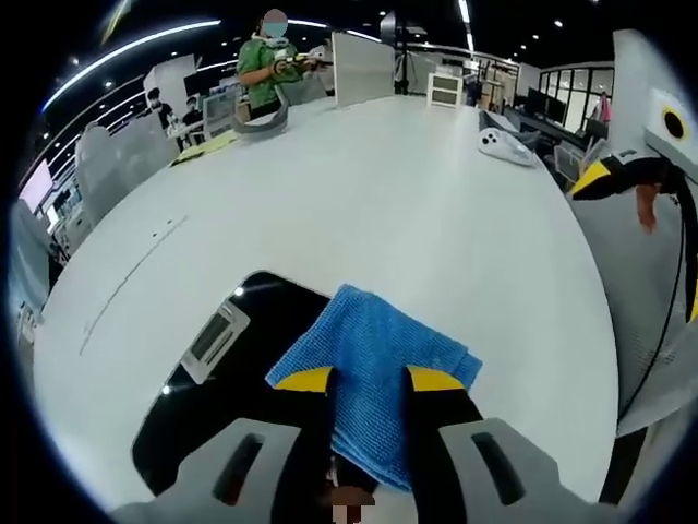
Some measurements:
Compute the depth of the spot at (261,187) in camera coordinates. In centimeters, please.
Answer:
around 31.5 cm
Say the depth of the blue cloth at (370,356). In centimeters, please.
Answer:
around 12.3 cm
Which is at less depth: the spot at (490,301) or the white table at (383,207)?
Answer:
the spot at (490,301)
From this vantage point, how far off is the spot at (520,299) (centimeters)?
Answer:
around 16.6 cm
